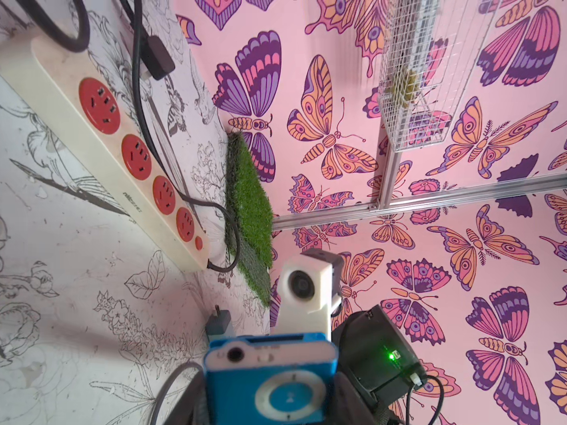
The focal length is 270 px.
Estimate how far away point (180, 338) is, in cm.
31.8
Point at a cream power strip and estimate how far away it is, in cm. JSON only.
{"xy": [56, 78], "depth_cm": 16.8}
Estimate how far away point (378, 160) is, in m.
0.756
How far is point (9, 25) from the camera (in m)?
0.171
